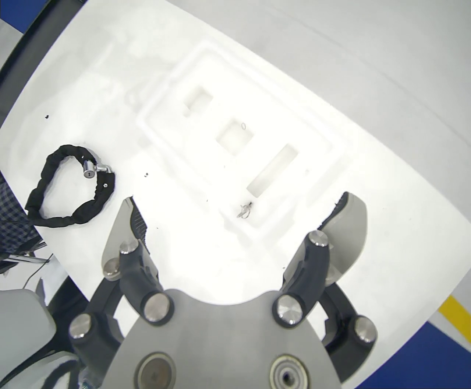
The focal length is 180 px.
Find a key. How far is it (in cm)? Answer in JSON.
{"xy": [244, 211], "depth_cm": 27.7}
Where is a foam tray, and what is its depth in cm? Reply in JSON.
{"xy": [293, 121], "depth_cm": 27.4}
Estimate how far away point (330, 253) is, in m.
0.079
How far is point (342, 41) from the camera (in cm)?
28.3
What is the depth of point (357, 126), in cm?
27.3
